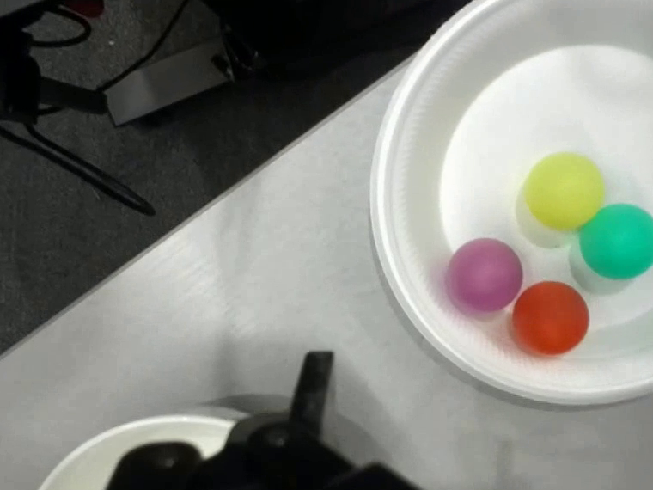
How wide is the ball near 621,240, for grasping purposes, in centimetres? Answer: 3.9 cm wide.
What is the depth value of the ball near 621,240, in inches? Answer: It's 12.4 in away.
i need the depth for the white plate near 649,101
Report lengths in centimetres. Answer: Approximately 33.6 cm.
